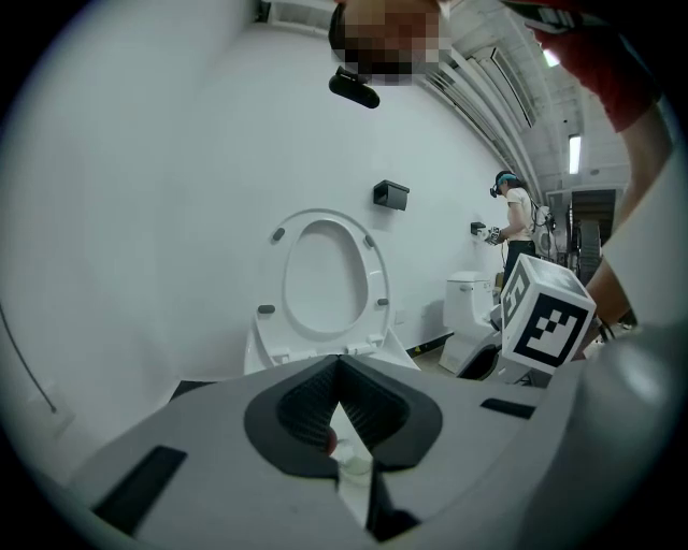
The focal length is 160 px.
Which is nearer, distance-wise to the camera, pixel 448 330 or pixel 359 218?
pixel 359 218

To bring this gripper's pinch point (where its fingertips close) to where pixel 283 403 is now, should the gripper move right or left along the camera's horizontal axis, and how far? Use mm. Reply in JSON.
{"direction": "left", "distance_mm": 33}

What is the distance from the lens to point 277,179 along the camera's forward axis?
24.66 inches

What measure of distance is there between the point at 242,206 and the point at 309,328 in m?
0.578

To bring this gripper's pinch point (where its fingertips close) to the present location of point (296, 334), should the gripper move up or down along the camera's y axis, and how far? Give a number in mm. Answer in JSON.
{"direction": "down", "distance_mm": 87}

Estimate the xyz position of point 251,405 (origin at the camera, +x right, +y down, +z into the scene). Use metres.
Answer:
(-0.037, 0.052, 0.049)

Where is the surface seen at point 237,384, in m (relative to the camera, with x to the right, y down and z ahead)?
(-0.053, 0.053, 0.063)

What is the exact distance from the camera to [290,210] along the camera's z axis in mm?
666

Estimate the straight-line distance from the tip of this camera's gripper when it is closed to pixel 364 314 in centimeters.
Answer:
33.5

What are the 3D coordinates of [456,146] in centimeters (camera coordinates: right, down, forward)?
(109.8, -127.2, 114.0)

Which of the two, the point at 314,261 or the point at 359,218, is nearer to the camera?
the point at 314,261

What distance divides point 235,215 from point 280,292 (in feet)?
1.537

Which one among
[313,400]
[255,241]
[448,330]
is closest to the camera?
[313,400]

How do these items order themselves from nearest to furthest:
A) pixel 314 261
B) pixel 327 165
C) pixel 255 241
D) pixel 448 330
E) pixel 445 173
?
pixel 314 261 < pixel 255 241 < pixel 327 165 < pixel 445 173 < pixel 448 330

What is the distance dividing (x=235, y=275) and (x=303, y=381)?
0.683 meters

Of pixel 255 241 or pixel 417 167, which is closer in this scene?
pixel 255 241

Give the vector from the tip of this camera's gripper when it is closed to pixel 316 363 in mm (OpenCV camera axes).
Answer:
(-25, 2, -16)

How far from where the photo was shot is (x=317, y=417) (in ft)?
0.256

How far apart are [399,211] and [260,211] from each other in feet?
2.455

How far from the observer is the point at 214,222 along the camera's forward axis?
543 mm

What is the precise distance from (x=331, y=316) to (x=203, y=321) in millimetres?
589

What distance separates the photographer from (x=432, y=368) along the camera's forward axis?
0.935 meters

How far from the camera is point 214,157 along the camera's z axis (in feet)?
1.626

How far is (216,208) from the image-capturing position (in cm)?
53.9

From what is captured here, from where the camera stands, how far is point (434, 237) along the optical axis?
104.9 centimetres

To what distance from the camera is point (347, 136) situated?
0.727 meters

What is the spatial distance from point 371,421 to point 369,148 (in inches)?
42.91
